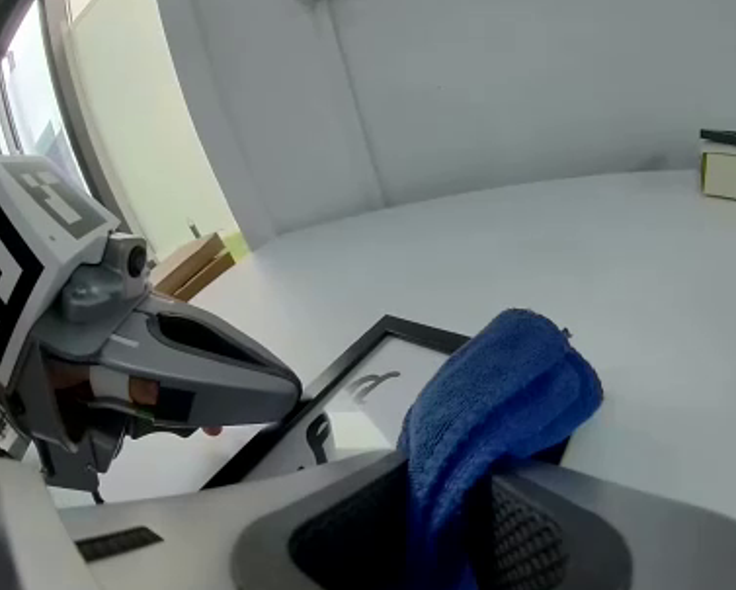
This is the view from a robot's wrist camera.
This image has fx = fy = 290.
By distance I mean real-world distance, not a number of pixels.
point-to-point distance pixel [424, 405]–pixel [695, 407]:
14cm
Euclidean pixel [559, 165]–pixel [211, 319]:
63cm
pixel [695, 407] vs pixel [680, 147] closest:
Pixel [695, 407]
